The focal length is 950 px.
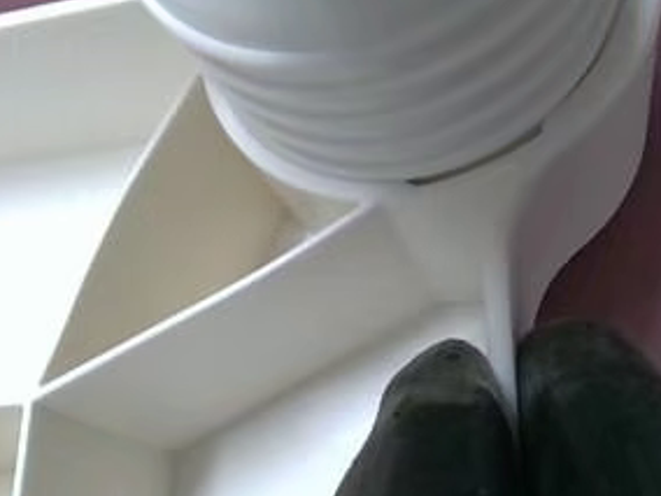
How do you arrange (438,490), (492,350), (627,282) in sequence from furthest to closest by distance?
(627,282)
(492,350)
(438,490)

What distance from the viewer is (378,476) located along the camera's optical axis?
0.224ft

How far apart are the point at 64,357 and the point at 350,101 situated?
0.067 meters

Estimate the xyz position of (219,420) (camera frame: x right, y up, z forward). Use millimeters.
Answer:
(-16, -26, 144)

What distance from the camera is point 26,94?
0.545 feet

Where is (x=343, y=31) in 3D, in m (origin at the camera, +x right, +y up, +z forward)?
(0.001, 0.018, 0.079)

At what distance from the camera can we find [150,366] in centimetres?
13.1

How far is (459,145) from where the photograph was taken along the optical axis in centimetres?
9.1

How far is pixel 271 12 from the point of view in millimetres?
79

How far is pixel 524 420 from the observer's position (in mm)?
78

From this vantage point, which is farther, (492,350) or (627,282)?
(627,282)

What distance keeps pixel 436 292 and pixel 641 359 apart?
0.049 meters

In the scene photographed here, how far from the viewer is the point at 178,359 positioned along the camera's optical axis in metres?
0.131

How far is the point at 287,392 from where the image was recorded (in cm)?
14.1

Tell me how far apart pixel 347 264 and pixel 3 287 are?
8.4 cm

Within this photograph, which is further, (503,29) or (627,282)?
(627,282)

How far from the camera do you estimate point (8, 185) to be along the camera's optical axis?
0.182 metres

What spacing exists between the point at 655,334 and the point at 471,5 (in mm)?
70

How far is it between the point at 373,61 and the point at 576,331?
0.098 ft

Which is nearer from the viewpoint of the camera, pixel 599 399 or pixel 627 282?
pixel 599 399

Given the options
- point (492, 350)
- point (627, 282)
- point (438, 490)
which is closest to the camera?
point (438, 490)

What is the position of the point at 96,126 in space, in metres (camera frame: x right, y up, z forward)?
(-0.040, 0.021, 0.170)

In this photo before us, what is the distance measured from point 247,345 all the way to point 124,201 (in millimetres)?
27
